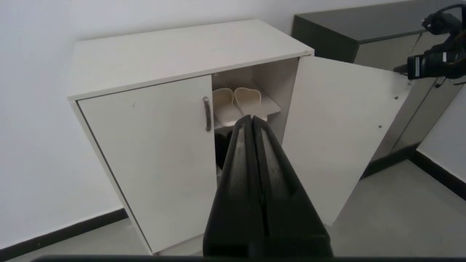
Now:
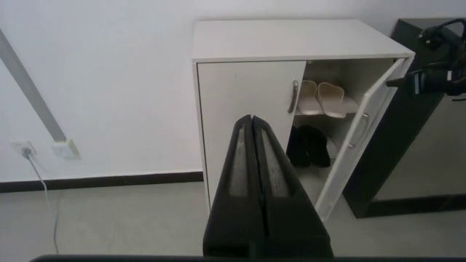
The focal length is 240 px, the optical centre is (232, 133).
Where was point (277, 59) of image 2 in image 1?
[177, 78]
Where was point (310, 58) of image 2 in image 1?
[214, 71]
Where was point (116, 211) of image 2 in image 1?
out of view
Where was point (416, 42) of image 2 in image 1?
[315, 36]
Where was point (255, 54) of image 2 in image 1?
[149, 77]
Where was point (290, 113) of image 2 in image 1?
[208, 131]
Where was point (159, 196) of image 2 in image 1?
[89, 247]
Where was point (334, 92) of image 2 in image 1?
[251, 95]
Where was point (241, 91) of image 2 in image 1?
[144, 120]
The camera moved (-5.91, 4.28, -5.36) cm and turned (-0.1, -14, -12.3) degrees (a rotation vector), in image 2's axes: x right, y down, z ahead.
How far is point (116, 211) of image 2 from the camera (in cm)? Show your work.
Same point in image 1: out of view, so can't triangulate
Estimated depth ~ 97.7 cm
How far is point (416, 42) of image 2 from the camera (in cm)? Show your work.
Same point in image 1: (315, 36)
Lens distortion: small
Without the rotation = (315, 36) rotated by (0.1, 14, 12.3) degrees = (411, 51)
Disparity in y = 51 - 42 = 9 px, too small to triangulate
Estimated depth ~ 63.0 cm
